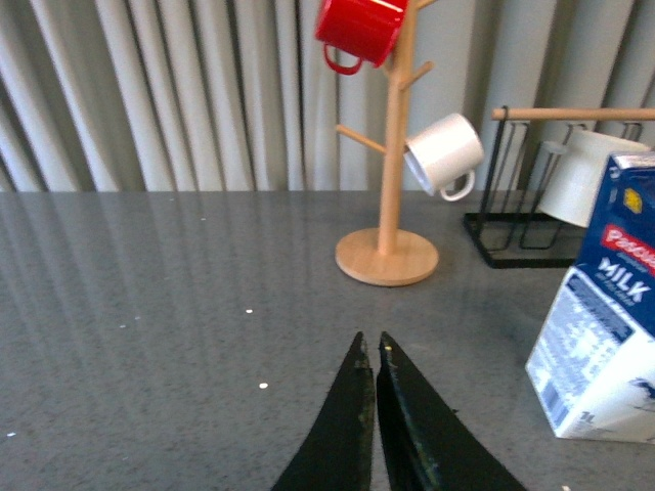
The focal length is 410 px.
**Question:** Depth estimate for the small white mug located at [444, 153], please. Answer in mm.
**Answer:** About 427 mm.

**Question:** Which is nearer in depth, the red mug located at [358, 31] or the milk located at [606, 306]?
**Answer:** The milk.

**Question:** Find the distance between the point at [3, 317] and the camera. Answer in mm.
**Answer:** About 419 mm.

**Question:** Work out how far the milk located at [606, 306] is from the small white mug located at [444, 153]. Answer in mm.
**Answer:** About 220 mm.

**Question:** Need depth of the point at [562, 315] from the camera. Answer in mm.
**Answer:** About 307 mm.

**Question:** How far away does the point at [424, 276] sit from the point where this was shot in mm?
**Answer:** About 472 mm.

